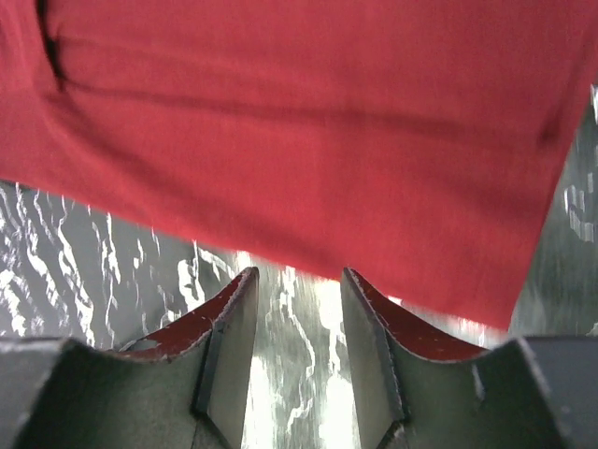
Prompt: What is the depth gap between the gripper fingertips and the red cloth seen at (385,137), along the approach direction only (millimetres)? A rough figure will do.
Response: 94

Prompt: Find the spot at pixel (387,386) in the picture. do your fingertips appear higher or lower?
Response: higher

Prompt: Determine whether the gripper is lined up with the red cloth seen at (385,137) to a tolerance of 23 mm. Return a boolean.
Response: false

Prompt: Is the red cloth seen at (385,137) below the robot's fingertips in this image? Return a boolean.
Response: false

